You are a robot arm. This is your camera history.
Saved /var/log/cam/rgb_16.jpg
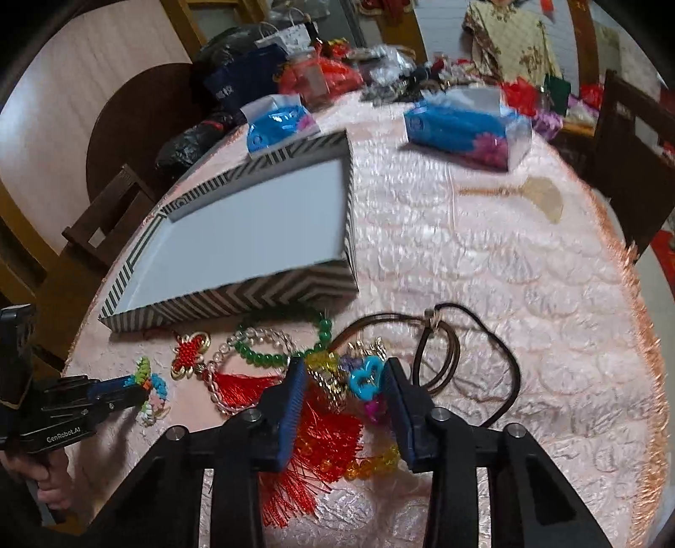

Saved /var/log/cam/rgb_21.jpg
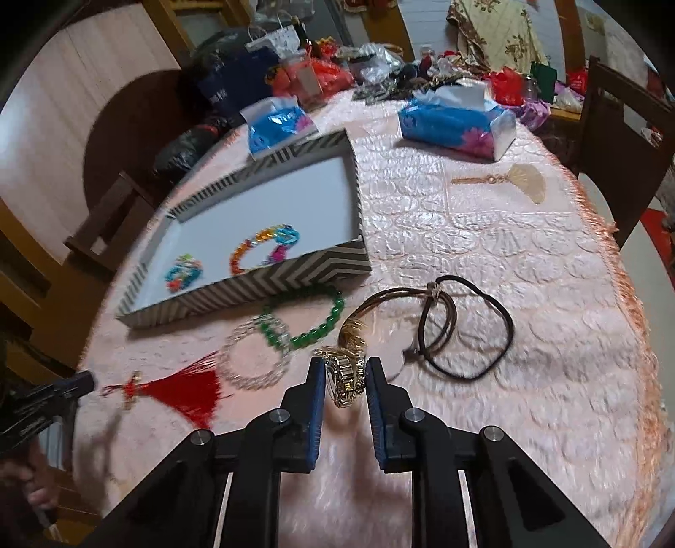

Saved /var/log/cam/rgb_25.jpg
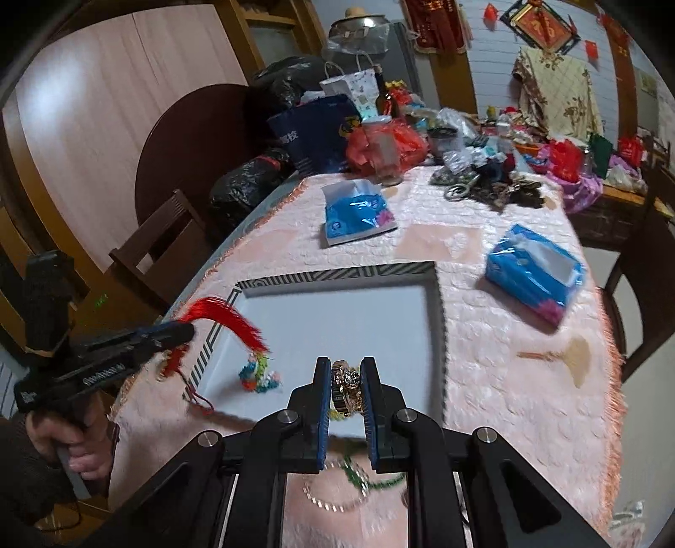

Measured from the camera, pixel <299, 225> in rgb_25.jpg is 58 cm away.
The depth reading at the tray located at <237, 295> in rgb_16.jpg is 17 cm.
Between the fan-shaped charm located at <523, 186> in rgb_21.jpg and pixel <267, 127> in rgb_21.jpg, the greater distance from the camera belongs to pixel <267, 127> in rgb_21.jpg.
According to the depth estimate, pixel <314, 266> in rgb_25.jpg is 46 cm from the camera.
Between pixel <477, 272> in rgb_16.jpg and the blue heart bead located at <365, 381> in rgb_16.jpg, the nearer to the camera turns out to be the blue heart bead located at <365, 381> in rgb_16.jpg.
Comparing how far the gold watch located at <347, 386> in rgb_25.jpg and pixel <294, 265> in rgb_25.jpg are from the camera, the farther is pixel <294, 265> in rgb_25.jpg.
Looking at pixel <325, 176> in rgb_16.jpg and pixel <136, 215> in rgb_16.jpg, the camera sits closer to pixel <325, 176> in rgb_16.jpg.
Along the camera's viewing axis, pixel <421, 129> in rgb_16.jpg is 24 cm out.
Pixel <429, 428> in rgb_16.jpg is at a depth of 7 cm.
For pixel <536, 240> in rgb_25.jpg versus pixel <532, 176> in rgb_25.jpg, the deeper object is pixel <532, 176> in rgb_25.jpg.
